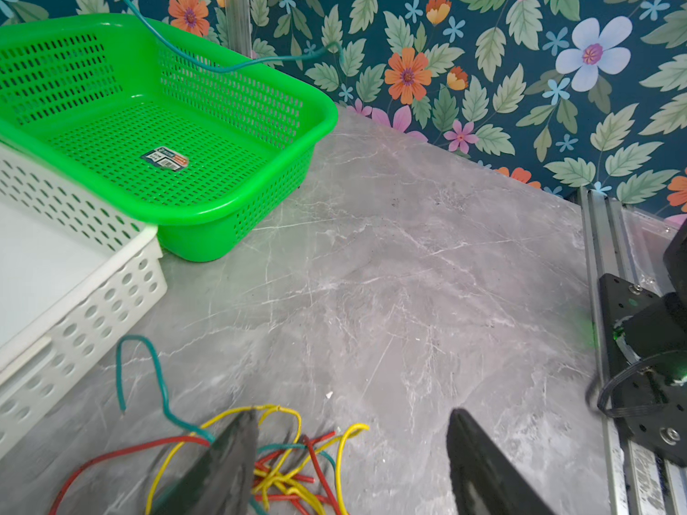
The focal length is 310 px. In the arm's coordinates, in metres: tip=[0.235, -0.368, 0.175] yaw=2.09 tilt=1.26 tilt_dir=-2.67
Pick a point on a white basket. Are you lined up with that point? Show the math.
White basket: pixel (30, 366)
Spot straight below the gripper: (323, 508)
Error right in the picture ≈ -0.184 m
Error up in the picture ≈ 0.052 m
Picture right, in the arm's axes = (cos(yaw), sin(yaw)) = (cos(2.09), sin(2.09)) = (-0.496, 0.868)
Picture up, in the arm's axes = (-sin(yaw), cos(yaw)) = (-0.868, -0.496)
Move = error right × picture right + error up × picture up = -0.184 × (-0.496, 0.868) + 0.052 × (-0.868, -0.496) = (0.046, -0.186) m
New position = tip + move = (0.235, -0.368) + (0.046, -0.186) = (0.281, -0.554) m
Distance to move = √(0.046² + (-0.186)²) = 0.192 m
Lined up (within 0.02 m)? 0.192 ≥ 0.02, so no
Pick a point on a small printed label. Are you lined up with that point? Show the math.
Small printed label: pixel (161, 156)
Spot straight below the gripper: (323, 508)
Error right in the picture ≈ -0.240 m
Error up in the picture ≈ 0.334 m
Picture right, in the arm's axes = (cos(yaw), sin(yaw)) = (cos(2.09), sin(2.09)) = (-0.496, 0.868)
Picture up, in the arm's axes = (-sin(yaw), cos(yaw)) = (-0.868, -0.496)
Move = error right × picture right + error up × picture up = -0.240 × (-0.496, 0.868) + 0.334 × (-0.868, -0.496) = (-0.171, -0.374) m
New position = tip + move = (0.235, -0.368) + (-0.171, -0.374) = (0.064, -0.742) m
Distance to move = √((-0.171)² + (-0.374)²) = 0.411 m
Lined up (within 0.02 m)? 0.411 ≥ 0.02, so no
